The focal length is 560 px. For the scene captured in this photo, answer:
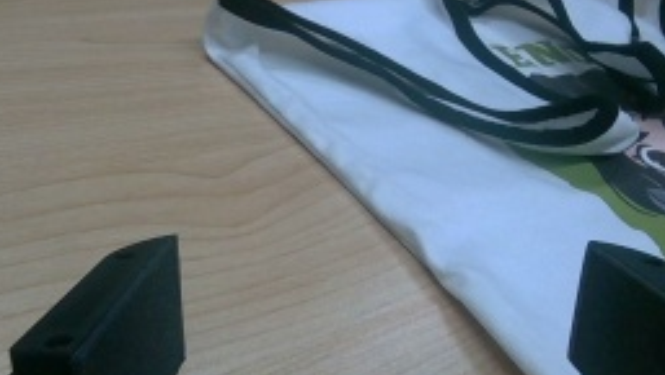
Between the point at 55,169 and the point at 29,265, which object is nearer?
the point at 29,265

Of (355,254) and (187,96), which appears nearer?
(355,254)

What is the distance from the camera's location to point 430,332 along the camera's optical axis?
0.514 ft

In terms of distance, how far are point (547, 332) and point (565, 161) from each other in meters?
0.100

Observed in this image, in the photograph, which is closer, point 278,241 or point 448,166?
point 278,241

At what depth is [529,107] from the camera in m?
0.263

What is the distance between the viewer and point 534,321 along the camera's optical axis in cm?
16.3

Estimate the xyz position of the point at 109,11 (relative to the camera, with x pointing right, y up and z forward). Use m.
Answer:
(-0.109, 0.086, 0.280)

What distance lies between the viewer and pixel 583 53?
0.329 metres

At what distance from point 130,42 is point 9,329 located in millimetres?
161

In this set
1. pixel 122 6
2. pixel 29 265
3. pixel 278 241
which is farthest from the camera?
pixel 122 6

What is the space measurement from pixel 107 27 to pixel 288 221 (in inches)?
5.94

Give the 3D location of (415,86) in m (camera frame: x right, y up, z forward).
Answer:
(0.036, 0.044, 0.251)

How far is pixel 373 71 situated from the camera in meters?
0.255

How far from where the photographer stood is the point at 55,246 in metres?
0.157

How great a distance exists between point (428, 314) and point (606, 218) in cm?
9.1

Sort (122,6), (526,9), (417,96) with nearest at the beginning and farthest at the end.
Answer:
(417,96)
(122,6)
(526,9)

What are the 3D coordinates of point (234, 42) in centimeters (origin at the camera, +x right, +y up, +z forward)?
(-4.5, 6.5, 26.0)

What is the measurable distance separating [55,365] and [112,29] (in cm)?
23.7

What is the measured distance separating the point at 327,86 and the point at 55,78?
0.111 meters

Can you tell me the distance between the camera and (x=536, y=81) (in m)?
0.291

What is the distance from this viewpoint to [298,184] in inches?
7.83

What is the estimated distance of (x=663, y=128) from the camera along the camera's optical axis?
11.03 inches
